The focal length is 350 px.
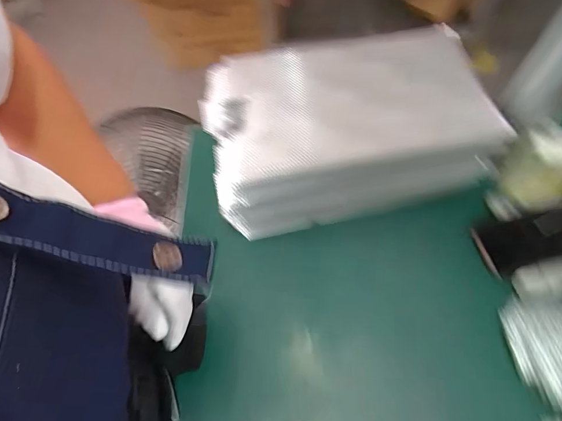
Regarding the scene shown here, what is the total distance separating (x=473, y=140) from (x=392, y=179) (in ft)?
0.335

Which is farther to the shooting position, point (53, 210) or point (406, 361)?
point (406, 361)

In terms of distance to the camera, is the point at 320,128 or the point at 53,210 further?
the point at 320,128

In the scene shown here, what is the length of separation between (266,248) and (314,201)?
0.352 ft

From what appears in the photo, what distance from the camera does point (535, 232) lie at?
2.226 ft

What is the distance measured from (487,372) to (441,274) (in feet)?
0.498

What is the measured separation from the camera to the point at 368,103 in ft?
1.454

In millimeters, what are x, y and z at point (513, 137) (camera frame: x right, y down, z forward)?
(275, -87, 417)

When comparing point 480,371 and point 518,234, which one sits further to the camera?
point 518,234

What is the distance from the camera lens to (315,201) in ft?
1.501

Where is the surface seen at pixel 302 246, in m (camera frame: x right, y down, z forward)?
(0.032, 0.053, 0.518)

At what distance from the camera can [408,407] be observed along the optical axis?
20.20 inches

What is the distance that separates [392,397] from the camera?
51.6 centimetres

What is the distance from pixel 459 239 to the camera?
495 millimetres

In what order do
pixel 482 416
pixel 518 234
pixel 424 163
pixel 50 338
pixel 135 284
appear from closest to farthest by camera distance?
1. pixel 50 338
2. pixel 135 284
3. pixel 424 163
4. pixel 482 416
5. pixel 518 234

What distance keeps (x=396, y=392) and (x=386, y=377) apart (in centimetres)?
2.4

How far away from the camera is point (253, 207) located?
435 millimetres

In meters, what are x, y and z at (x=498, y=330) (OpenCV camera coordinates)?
(0.305, 0.168, 0.493)

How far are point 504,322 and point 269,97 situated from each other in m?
0.407

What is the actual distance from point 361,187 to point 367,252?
0.110 metres

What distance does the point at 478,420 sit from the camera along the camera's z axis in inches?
19.34

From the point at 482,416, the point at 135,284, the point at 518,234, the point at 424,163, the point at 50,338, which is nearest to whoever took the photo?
the point at 50,338

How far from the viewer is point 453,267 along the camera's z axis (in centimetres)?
49.8
